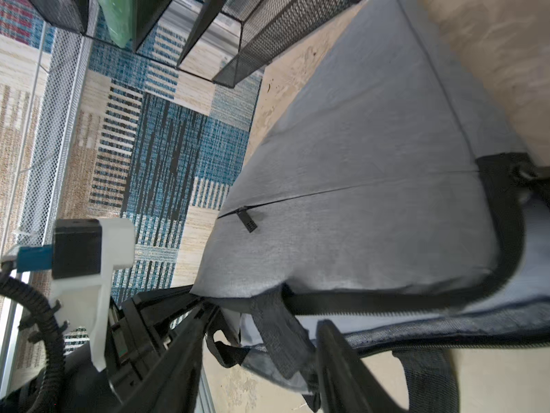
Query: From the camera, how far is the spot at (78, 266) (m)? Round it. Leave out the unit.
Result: 0.14
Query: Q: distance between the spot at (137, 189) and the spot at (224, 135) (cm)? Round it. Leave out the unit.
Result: 24
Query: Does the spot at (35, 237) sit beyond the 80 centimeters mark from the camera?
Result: no
